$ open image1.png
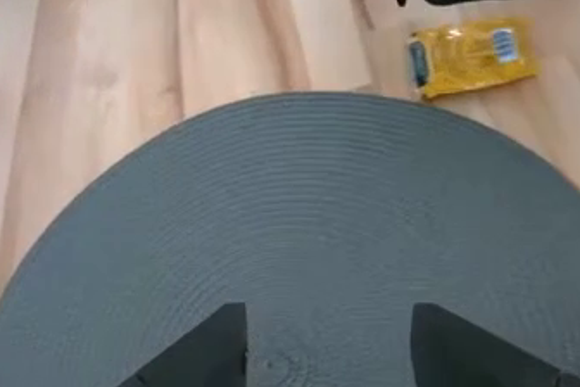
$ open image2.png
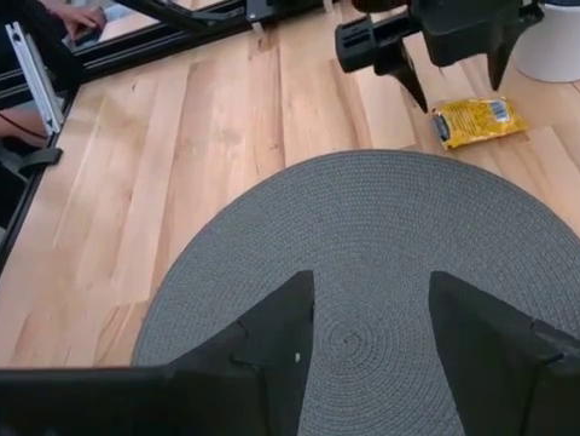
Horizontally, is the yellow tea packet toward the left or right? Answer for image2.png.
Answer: right
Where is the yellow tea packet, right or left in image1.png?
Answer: right
